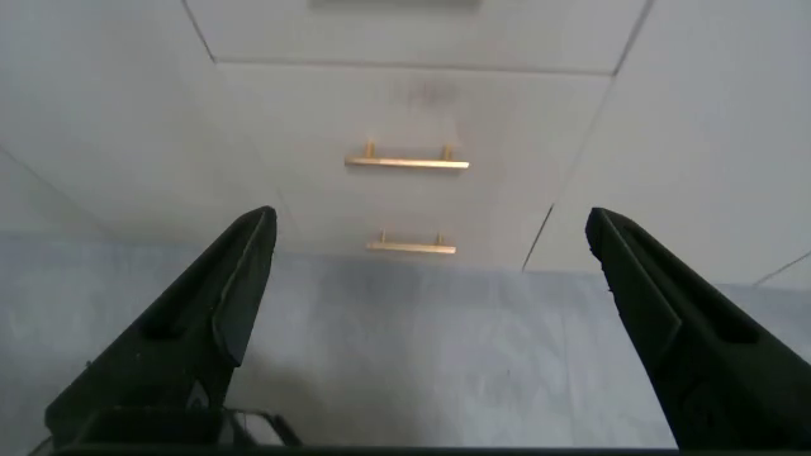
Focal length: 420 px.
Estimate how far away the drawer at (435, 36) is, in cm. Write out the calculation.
Actual size ≈ 38.9 cm
Opposite edges: (203, 36), (629, 36)
Size in pixels = 629 − 203 = 426 px
Distance = focal length × actual size ÷ size in pixels = 420 × 38.9 ÷ 426 = 38.4 cm
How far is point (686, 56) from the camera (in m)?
0.36
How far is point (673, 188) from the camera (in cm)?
53.0
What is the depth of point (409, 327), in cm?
82.9
